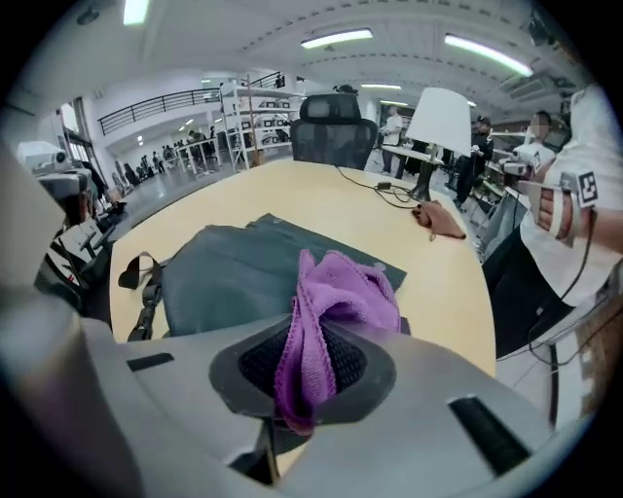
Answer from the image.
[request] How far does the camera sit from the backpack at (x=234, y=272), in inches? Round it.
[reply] The backpack at (x=234, y=272) sits about 6 in away.
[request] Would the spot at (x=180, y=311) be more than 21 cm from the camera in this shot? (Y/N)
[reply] N
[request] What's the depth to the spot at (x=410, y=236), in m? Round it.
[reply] Depth: 0.29 m.
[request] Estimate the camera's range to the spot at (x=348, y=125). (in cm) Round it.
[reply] About 64 cm.
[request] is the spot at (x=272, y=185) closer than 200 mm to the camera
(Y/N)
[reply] N
